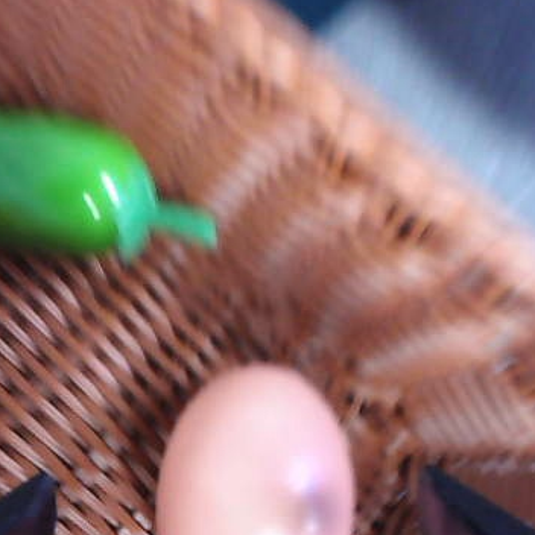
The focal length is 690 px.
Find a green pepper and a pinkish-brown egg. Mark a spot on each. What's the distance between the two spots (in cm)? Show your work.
Green pepper: at (9, 178), depth ≈ 15.0 cm
Pinkish-brown egg: at (256, 497), depth ≈ 14.5 cm
Gap across the image ≈ 8.6 cm
Depth gap = 15.0 − 14.5 = 0.5 cm
Total distance = √(gap across the image² + depth gap²) = √(8.6² + 0.5²) = 8.6 cm
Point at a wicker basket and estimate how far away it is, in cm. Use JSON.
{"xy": [360, 269], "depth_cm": 16.0}
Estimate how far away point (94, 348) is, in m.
0.182
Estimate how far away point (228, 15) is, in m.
0.141
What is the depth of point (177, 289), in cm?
18.5
